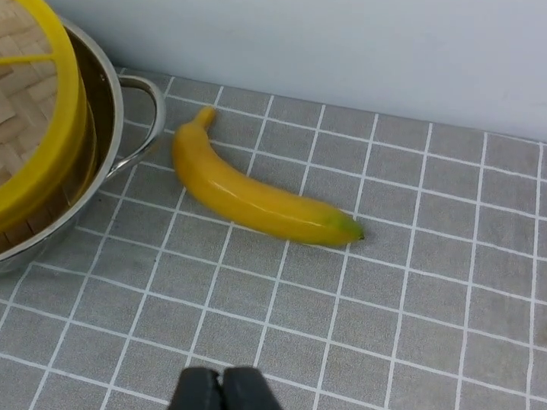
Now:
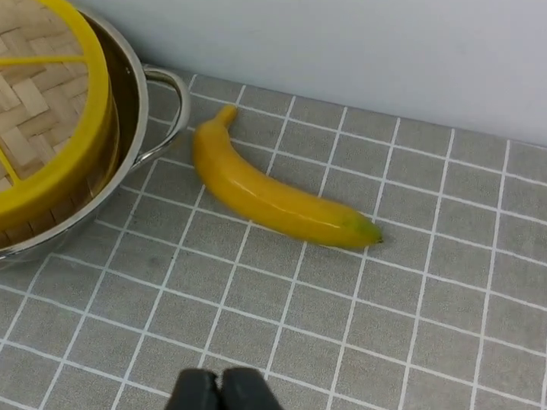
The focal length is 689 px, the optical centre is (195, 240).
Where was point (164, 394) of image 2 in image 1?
[152, 397]
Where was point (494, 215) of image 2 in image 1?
[474, 208]
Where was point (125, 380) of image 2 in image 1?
[111, 386]
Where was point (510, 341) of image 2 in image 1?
[494, 332]
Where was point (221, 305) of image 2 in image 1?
[205, 307]
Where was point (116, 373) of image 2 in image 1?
[102, 378]
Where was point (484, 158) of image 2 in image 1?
[462, 152]
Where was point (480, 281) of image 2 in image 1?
[462, 274]
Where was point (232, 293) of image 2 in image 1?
[216, 294]
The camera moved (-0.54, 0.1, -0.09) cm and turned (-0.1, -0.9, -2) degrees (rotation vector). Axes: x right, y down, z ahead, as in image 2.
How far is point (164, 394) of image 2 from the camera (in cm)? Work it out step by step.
In image 1: (152, 397)
Lens distortion: small
Without the rotation = (152, 397) rotated by (0.1, 0.9, 2) degrees = (157, 394)
Disparity in x = 157 - 164 = -7 px, too small to triangulate
Estimated depth ≈ 49.8 cm
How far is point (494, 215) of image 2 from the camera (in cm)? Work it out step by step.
In image 1: (474, 208)
Lens distortion: small
Without the rotation = (474, 208) rotated by (0.1, 0.9, 2) degrees = (488, 217)
Disparity in x = 488 - 494 = -6 px, too small to triangulate
Estimated depth ≈ 57.8 cm
